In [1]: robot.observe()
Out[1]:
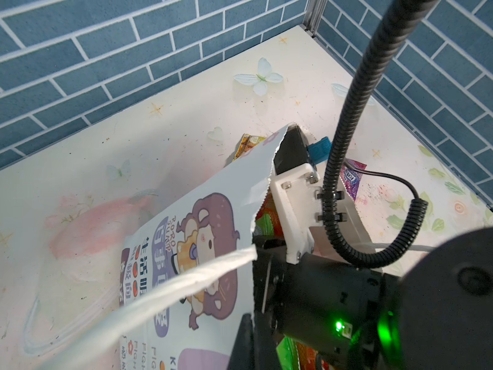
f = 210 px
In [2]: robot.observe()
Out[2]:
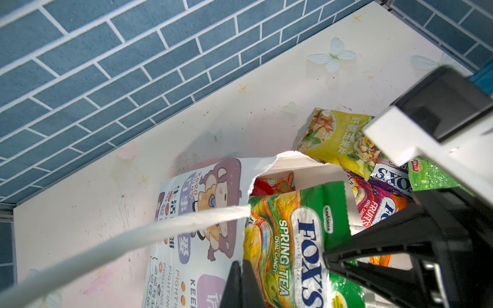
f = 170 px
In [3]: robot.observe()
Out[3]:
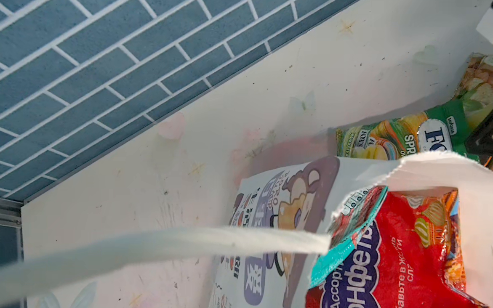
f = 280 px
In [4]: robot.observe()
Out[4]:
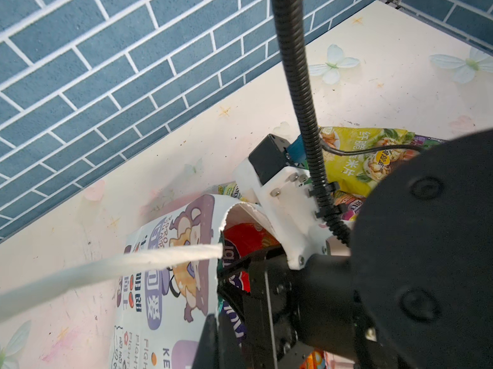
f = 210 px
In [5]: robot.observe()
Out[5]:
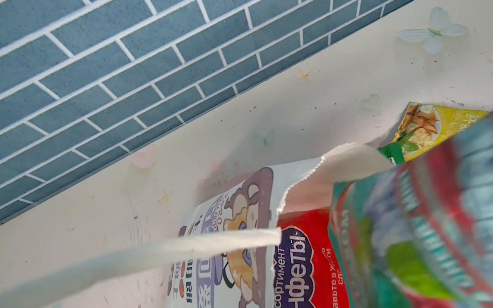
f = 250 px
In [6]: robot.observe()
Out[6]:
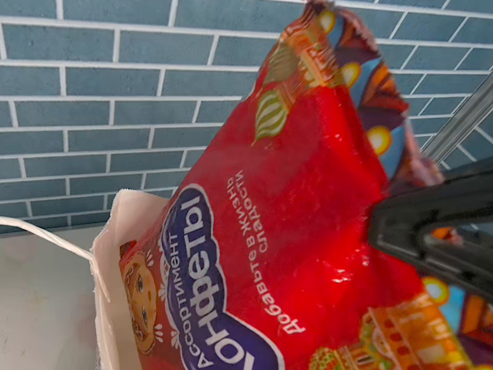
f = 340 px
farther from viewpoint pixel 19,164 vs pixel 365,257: pixel 19,164
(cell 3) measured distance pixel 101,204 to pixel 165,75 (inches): 9.1
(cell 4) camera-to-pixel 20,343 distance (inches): 12.2
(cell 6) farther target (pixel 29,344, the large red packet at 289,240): pixel 29,344
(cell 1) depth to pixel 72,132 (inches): 17.4
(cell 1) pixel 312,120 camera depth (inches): 19.3
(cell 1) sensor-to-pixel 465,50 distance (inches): 16.6
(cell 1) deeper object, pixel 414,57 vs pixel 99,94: pixel 414,57
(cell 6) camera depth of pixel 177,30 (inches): 17.2
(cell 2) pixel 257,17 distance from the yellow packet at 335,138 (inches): 12.1
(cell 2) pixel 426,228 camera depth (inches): 4.4
